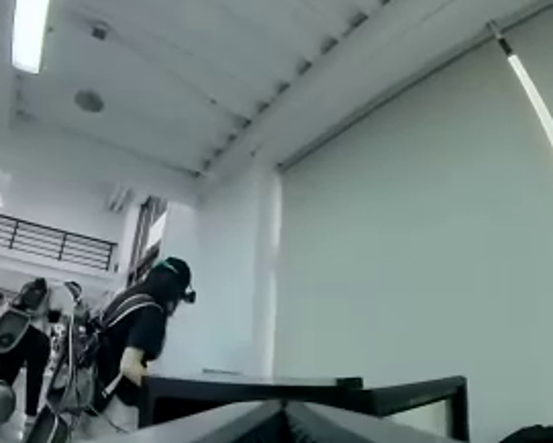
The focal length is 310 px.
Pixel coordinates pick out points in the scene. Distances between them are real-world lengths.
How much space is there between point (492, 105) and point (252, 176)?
173.0 cm

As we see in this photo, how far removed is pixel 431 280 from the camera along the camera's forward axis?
123.9 centimetres

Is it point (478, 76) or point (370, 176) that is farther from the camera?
point (370, 176)

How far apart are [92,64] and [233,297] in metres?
1.958

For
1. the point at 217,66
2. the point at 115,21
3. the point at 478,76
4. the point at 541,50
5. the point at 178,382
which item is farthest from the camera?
the point at 217,66

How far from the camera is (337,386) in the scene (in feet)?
1.273

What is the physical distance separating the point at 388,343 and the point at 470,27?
1666 millimetres

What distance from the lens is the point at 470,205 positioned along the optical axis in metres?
1.193

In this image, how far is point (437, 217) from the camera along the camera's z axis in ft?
4.284

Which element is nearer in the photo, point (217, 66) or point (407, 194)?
point (407, 194)

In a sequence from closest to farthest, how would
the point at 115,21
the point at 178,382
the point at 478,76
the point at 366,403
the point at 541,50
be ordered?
the point at 366,403 → the point at 178,382 → the point at 541,50 → the point at 478,76 → the point at 115,21

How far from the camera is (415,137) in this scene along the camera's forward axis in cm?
153.6

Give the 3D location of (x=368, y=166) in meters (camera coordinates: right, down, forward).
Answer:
(0.533, -0.328, 1.753)

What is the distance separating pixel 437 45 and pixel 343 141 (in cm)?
80.7

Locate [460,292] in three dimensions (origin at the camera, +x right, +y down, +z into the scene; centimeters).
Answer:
(75.4, 28.1, 112.0)

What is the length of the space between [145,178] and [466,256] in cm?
284.7

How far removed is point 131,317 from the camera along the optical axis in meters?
1.281

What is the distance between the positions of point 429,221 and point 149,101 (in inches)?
84.98

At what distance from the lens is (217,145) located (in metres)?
2.810

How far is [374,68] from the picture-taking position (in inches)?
66.04

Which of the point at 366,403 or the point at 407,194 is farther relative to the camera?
the point at 407,194

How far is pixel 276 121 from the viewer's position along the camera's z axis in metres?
2.192

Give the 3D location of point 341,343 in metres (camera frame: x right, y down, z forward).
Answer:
(0.345, 0.642, 1.513)
